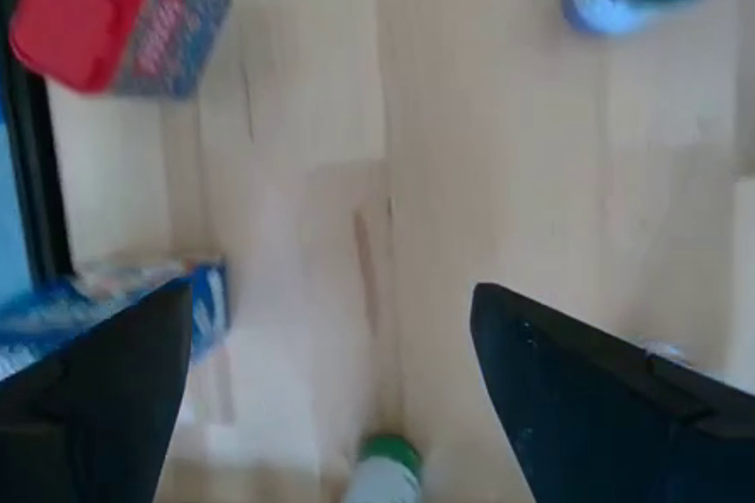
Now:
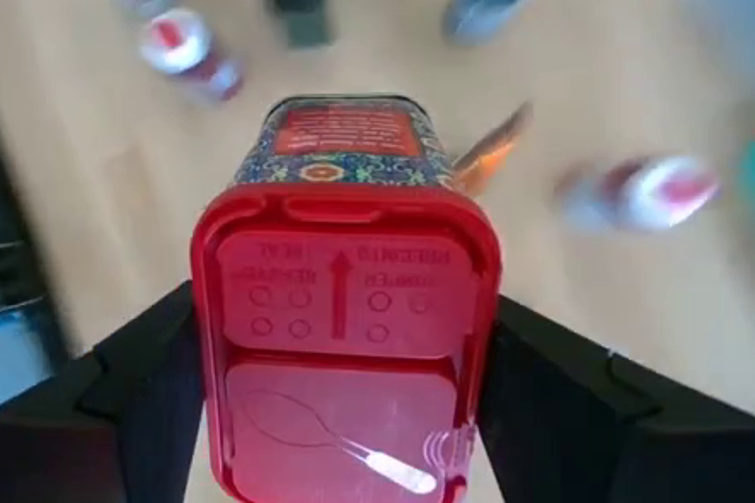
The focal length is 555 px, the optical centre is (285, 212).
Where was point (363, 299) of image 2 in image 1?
moved
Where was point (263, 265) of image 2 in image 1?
moved
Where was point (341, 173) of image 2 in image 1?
moved
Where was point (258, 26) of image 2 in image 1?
out of view
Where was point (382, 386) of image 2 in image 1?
moved
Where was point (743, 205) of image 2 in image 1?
out of view
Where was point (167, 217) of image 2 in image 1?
out of view
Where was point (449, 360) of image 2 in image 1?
moved
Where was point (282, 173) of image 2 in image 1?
moved
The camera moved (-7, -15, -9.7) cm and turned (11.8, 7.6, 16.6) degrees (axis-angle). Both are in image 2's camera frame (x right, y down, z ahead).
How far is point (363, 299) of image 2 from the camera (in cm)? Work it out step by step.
In image 1: it moved, so can't triangulate
Estimated depth ~ 8.3 cm
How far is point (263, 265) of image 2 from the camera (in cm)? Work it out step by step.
In image 1: it moved, so can't triangulate
Estimated depth ~ 8.3 cm
